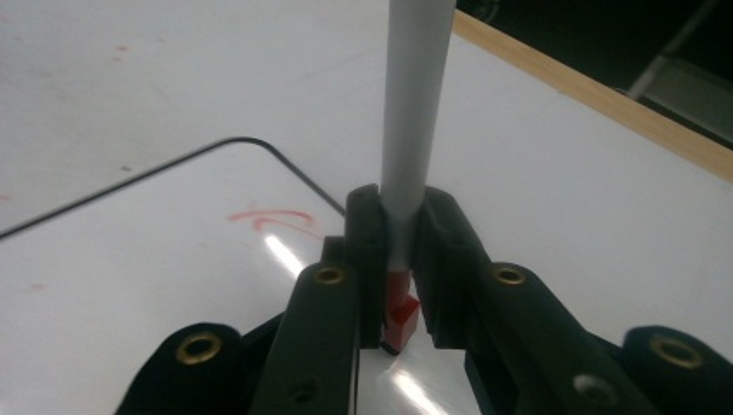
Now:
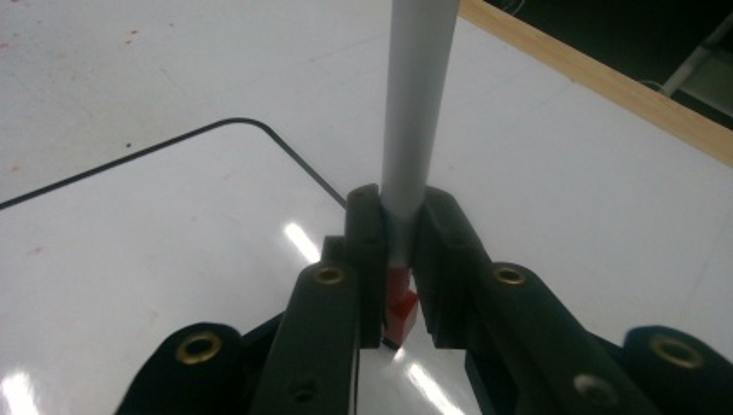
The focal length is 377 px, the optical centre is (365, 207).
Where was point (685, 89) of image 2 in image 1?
[648, 95]
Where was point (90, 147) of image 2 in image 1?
[85, 172]
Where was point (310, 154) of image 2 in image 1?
[315, 173]
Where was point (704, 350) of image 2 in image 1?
on the gripper
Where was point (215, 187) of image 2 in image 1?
[221, 210]
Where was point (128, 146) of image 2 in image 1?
[125, 169]
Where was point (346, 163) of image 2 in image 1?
[352, 181]
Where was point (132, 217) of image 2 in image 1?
[136, 245]
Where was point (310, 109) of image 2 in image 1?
[311, 126]
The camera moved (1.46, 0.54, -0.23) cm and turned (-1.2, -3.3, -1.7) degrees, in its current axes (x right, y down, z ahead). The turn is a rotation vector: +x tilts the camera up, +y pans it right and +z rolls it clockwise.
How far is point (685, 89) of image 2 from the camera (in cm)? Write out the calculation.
In image 1: (648, 95)
Lens distortion: small
Without the rotation = (648, 95) rotated by (1.2, 3.3, 1.7) degrees = (689, 90)
Shift in x = 689 - 685 = 4 px, too small to triangulate
Depth ≈ 120.7 cm
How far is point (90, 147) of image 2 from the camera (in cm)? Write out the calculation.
In image 1: (85, 172)
Lens distortion: small
Without the rotation = (85, 172) rotated by (1.2, 3.3, 1.7) degrees = (118, 158)
Shift in x = 118 - 90 = 28 px
Pixels from centre = 118 - 365 = -247 px
Depth = (focal length · move right - pixels from centre · move ahead) / shift = (377 · 1.46 - (-247) · (-0.23)) / 28 = (550.42 - 56.81) / 28 = 493.61 / 28 = 17.6 cm
